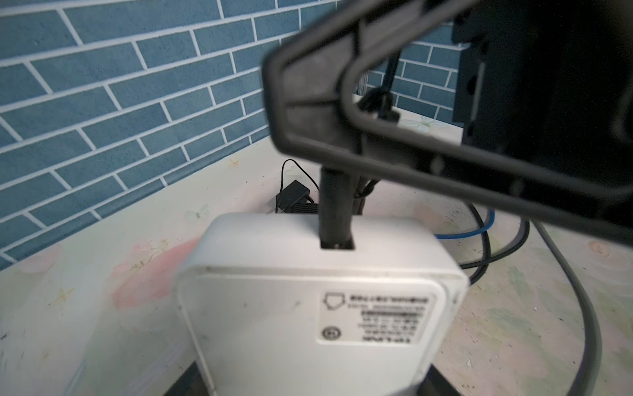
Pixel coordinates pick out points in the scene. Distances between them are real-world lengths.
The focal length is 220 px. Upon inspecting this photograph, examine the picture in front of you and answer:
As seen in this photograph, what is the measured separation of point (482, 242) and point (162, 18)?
57.8 centimetres

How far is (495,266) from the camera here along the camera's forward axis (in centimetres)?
29.7

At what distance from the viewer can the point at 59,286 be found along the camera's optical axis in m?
0.308

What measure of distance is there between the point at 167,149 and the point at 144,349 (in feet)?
1.126

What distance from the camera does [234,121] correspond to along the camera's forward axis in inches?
20.22

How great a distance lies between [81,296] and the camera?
29.8 centimetres

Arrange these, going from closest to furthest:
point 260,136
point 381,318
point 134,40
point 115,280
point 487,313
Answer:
point 381,318 < point 487,313 < point 115,280 < point 134,40 < point 260,136

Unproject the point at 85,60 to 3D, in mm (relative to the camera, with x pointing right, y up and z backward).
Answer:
(-314, 207, -314)

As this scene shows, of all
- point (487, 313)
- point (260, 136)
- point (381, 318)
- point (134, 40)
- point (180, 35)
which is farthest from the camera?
point (260, 136)

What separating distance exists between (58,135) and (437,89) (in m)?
0.799

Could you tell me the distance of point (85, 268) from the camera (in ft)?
1.066

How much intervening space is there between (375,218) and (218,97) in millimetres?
508

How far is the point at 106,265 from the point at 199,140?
0.276 metres

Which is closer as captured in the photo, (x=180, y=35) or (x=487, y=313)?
(x=487, y=313)

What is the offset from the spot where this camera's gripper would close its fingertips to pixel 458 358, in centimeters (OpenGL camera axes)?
(15.9, -8.8, -13.8)

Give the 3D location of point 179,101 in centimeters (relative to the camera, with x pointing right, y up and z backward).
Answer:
(-24.3, 20.3, -41.8)

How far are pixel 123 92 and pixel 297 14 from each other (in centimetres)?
38.0

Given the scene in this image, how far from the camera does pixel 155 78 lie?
1.235ft

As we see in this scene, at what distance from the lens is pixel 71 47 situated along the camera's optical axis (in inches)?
11.84

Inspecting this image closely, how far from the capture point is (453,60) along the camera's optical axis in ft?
1.792

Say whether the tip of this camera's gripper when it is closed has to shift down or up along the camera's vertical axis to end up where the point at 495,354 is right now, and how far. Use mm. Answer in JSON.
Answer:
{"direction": "down", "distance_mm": 84}

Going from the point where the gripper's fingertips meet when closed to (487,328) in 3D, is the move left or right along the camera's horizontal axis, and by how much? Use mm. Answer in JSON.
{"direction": "right", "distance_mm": 204}

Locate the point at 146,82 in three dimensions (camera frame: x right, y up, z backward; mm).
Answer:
(-270, 211, -372)

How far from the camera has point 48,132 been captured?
324 millimetres

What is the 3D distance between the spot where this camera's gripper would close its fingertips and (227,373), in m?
0.042

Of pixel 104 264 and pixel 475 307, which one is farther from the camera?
pixel 104 264
